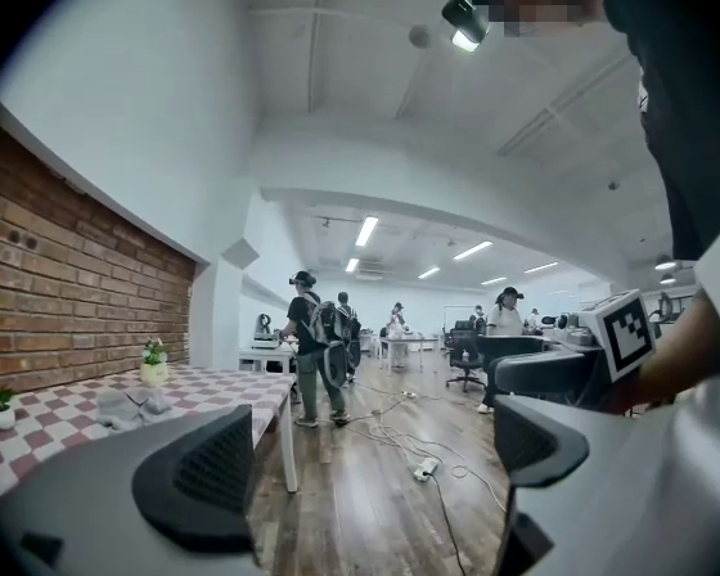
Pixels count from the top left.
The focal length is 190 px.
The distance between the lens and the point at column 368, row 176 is 1.65 metres.
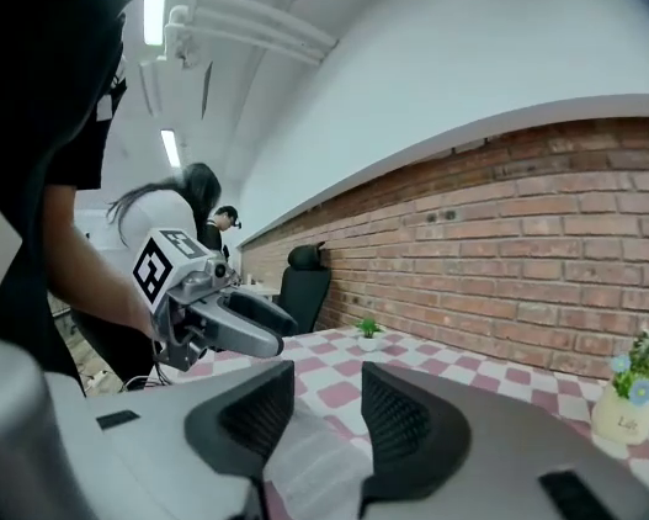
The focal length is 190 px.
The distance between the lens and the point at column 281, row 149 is 1.76 metres.
